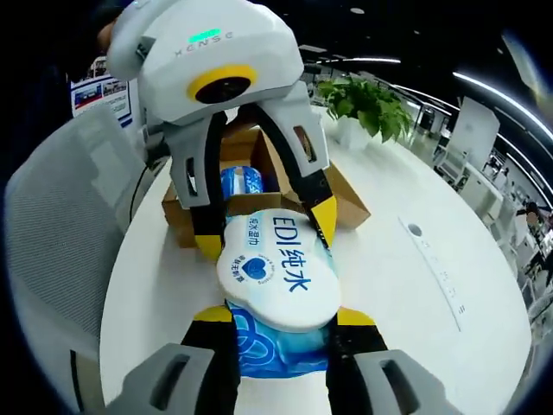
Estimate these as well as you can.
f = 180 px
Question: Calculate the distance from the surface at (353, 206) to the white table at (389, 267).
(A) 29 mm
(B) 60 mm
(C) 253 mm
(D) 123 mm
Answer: D

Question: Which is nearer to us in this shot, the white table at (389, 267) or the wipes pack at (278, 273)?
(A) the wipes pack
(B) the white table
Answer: A

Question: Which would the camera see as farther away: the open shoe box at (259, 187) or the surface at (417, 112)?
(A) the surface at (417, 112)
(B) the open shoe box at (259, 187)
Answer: A

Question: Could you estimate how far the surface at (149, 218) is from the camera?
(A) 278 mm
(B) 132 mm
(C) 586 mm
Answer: A

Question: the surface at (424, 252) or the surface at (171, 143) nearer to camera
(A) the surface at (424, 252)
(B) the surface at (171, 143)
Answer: B

